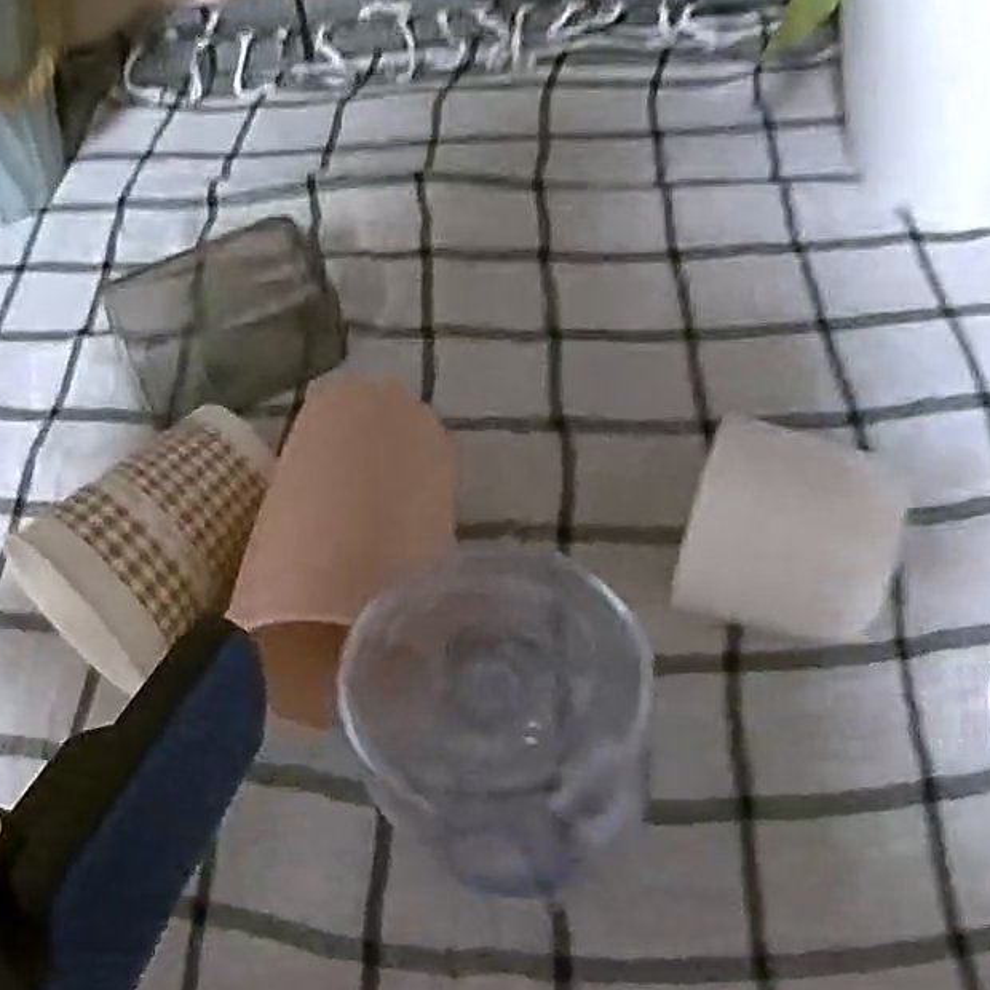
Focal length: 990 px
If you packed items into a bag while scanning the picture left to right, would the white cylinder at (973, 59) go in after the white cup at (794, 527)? yes
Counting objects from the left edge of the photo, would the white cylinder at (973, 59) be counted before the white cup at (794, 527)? no
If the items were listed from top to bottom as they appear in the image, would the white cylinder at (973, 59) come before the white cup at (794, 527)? yes
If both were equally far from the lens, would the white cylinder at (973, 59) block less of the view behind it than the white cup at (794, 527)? no
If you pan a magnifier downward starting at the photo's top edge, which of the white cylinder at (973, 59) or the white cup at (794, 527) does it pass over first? the white cylinder
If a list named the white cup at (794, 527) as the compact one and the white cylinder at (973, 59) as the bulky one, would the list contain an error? no
